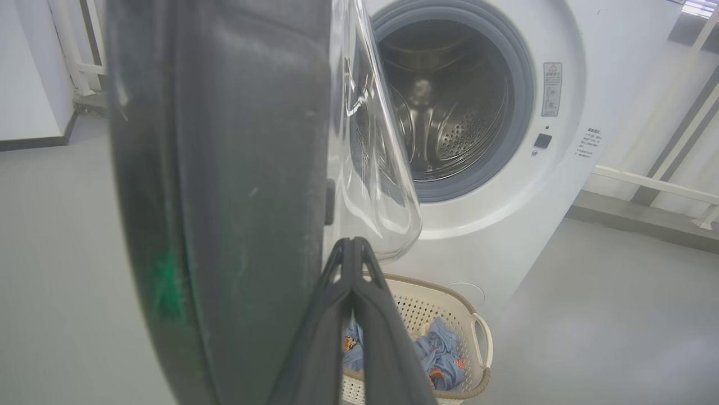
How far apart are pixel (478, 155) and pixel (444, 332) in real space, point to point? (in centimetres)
I get 34.1 cm.

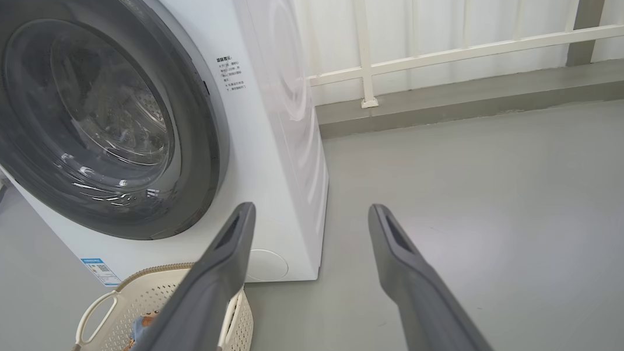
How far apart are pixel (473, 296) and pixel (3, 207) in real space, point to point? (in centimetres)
I get 204.9 cm.

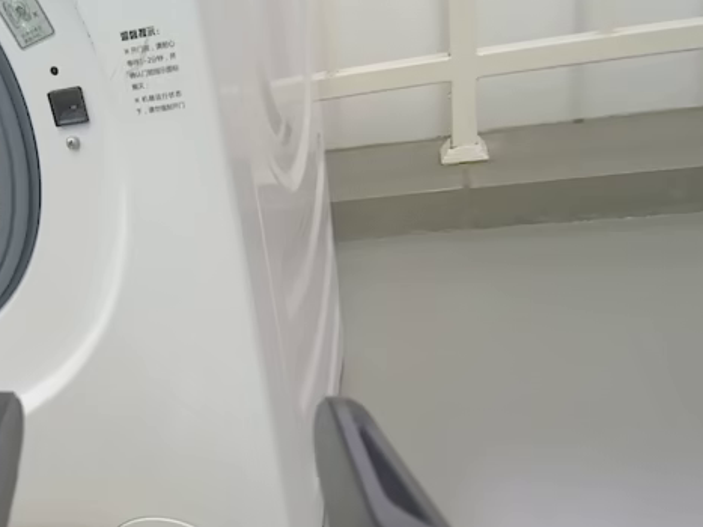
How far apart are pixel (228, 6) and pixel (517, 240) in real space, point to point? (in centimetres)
I get 82.9 cm.

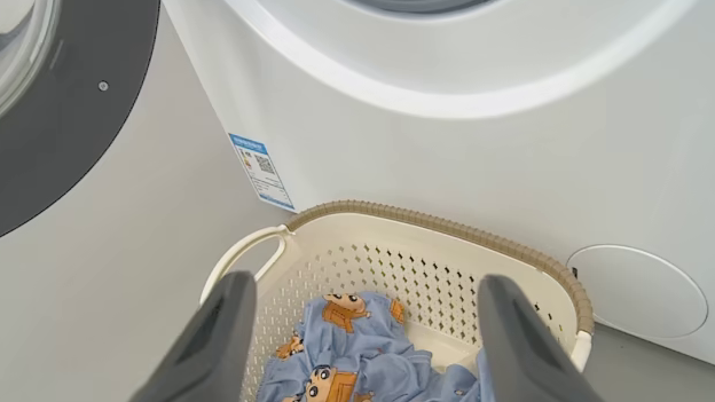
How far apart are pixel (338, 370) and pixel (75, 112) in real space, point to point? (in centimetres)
I get 30.9 cm.

